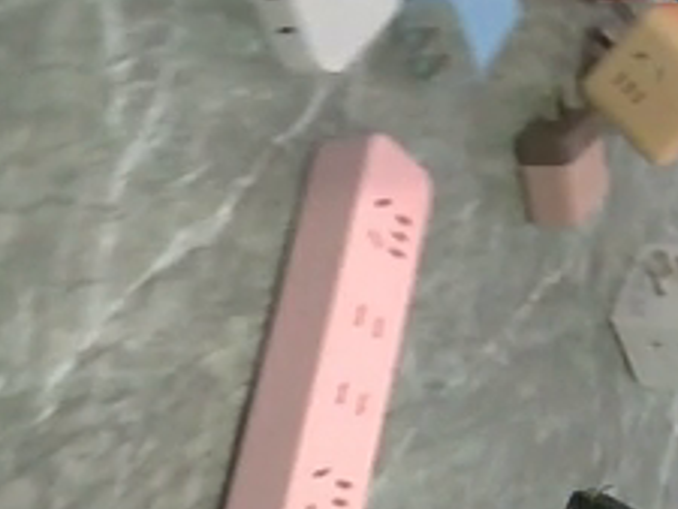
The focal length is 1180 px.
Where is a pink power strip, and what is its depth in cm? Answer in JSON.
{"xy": [308, 456], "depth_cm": 39.0}
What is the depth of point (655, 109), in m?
0.565
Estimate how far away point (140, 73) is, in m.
0.359
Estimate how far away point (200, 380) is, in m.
0.393
